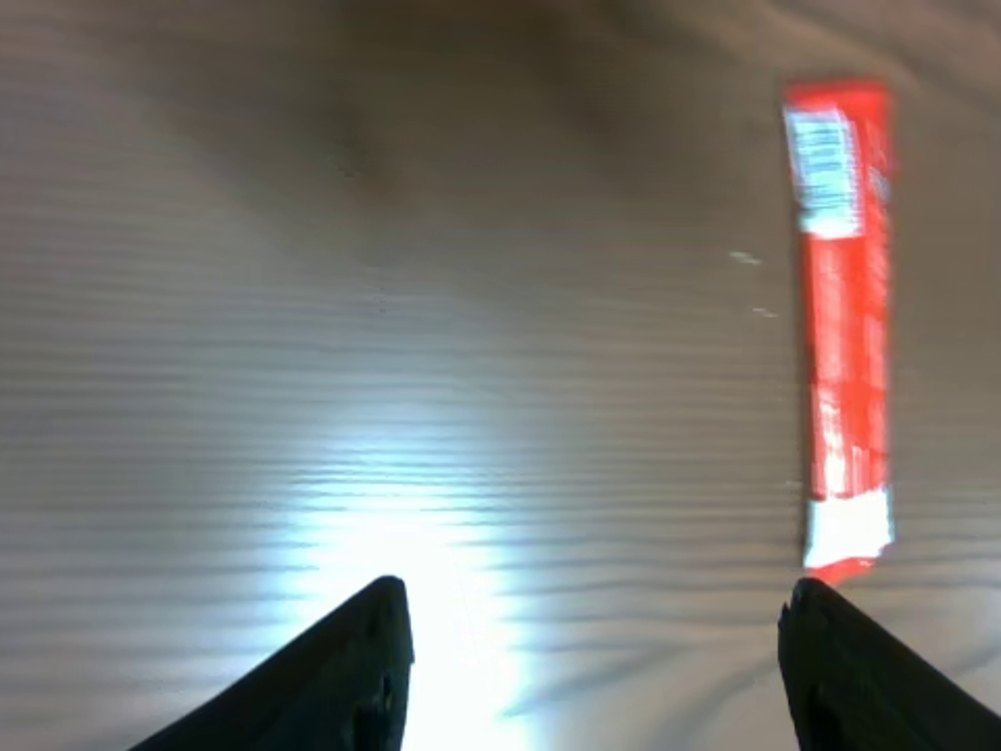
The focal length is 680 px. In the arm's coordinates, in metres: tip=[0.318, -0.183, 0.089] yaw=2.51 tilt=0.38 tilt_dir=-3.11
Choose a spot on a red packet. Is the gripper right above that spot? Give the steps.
Red packet: pixel (839, 113)
Spot straight below the gripper: (479, 420)
Error right in the picture ≈ 0.105 m
Error up in the picture ≈ 0.085 m
Picture right, in the arm's axes = (cos(yaw), sin(yaw)) = (cos(2.51), sin(2.51)) = (-0.807, 0.590)
Picture up, in the arm's axes = (-sin(yaw), cos(yaw)) = (-0.590, -0.807)
Move = error right × picture right + error up × picture up = 0.105 × (-0.807, 0.590) + 0.085 × (-0.590, -0.807) = (-0.135, -0.007) m
Target = tip + move = (0.318, -0.183) + (-0.135, -0.007) = (0.183, -0.190) m
Length of the move = √((-0.135)² + (-0.007)²) = 0.135 m
Lined up (within 0.02 m)? 0.135 ≥ 0.02, so no
